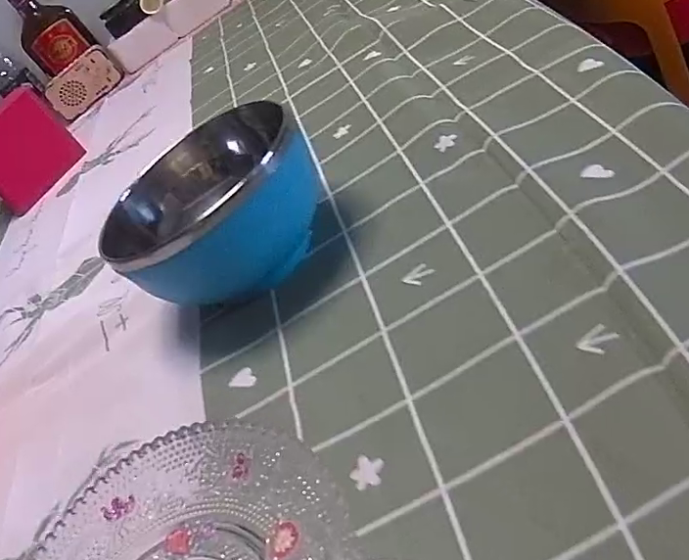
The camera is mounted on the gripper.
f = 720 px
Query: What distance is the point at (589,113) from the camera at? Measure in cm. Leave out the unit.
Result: 37.0
